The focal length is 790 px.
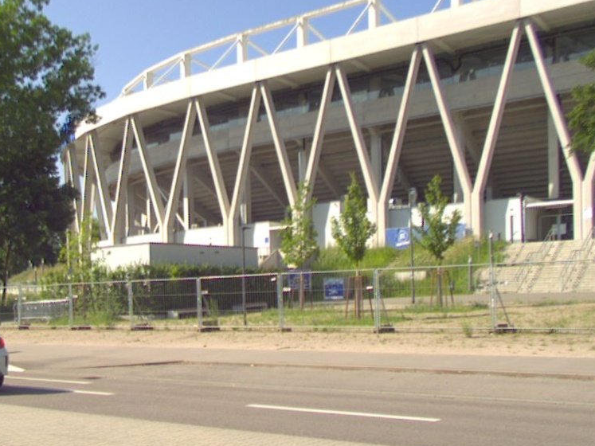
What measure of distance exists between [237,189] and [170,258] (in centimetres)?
3886

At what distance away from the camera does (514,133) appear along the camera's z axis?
79698 mm

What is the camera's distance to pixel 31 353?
45.2ft

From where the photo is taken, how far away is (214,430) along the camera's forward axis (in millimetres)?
8720

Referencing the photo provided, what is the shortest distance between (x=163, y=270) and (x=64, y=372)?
20.1 meters

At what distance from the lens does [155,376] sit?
18.1 m

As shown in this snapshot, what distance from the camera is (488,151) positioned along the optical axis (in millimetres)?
68270

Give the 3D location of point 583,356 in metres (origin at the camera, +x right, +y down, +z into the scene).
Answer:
(5.93, 2.81, 18.23)

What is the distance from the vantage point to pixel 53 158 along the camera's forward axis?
198ft

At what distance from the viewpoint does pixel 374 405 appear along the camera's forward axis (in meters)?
12.8

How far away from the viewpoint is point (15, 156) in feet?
191

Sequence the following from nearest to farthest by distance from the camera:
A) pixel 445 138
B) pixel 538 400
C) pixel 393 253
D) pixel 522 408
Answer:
1. pixel 522 408
2. pixel 538 400
3. pixel 393 253
4. pixel 445 138

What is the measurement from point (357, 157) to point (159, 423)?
6543 cm

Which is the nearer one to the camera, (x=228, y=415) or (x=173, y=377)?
(x=228, y=415)

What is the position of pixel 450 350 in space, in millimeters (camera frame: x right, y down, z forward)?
(3587, 3030, 20103)

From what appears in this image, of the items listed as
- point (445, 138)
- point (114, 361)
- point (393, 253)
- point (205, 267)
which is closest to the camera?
point (114, 361)

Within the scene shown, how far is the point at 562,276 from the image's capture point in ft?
181

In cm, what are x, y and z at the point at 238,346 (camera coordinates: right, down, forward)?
(-174, 354, 2343)

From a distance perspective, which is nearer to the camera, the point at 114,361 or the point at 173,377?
the point at 173,377

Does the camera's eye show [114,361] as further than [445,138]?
No

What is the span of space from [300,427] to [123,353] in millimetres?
13935

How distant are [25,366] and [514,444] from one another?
8402 mm

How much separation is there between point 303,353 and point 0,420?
12.1 meters
